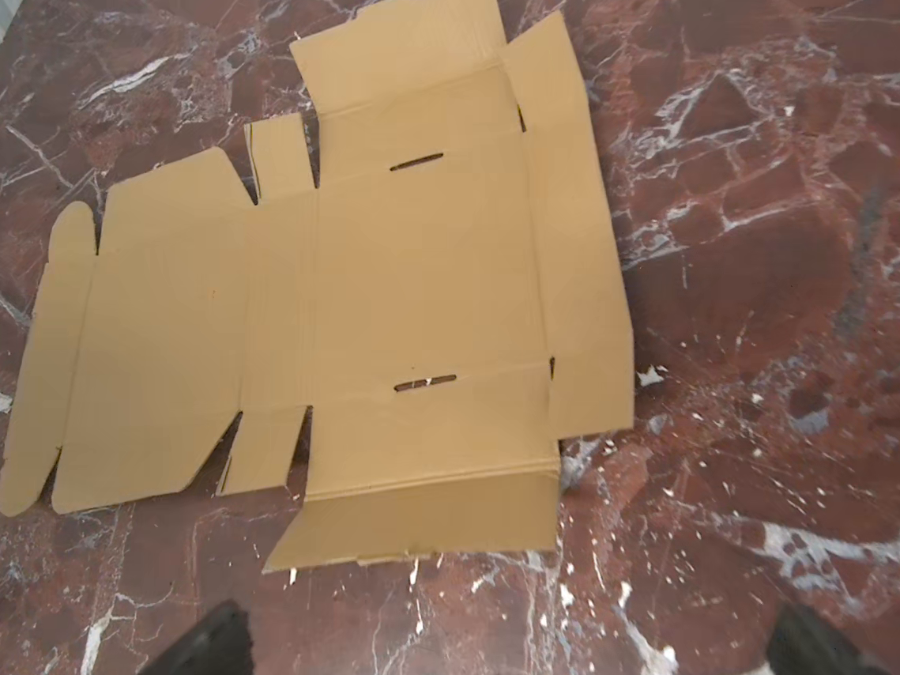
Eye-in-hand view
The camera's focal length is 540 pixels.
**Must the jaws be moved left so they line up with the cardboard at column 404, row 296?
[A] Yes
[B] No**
[A]

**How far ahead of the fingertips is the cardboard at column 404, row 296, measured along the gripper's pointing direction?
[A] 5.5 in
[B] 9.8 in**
[B]

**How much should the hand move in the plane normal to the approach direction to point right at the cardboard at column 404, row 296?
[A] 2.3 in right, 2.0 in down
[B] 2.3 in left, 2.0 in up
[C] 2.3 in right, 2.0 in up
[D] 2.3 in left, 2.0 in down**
[D]

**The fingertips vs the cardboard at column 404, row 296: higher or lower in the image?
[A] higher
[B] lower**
[B]

